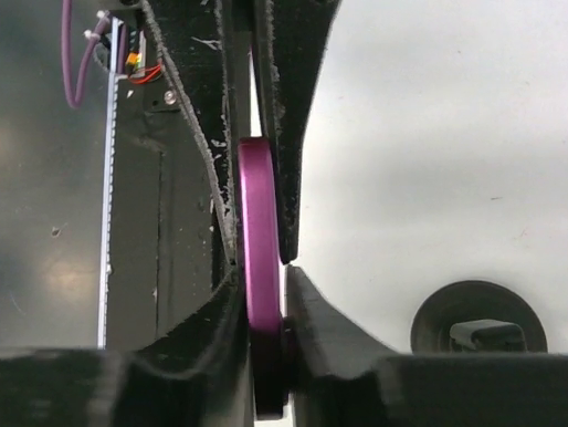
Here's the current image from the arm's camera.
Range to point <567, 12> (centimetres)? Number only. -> 42.8
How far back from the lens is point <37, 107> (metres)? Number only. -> 0.518
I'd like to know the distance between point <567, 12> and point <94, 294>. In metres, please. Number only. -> 0.560
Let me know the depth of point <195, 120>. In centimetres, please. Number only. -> 10.9
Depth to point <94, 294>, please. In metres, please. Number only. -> 0.462
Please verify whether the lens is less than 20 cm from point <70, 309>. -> no
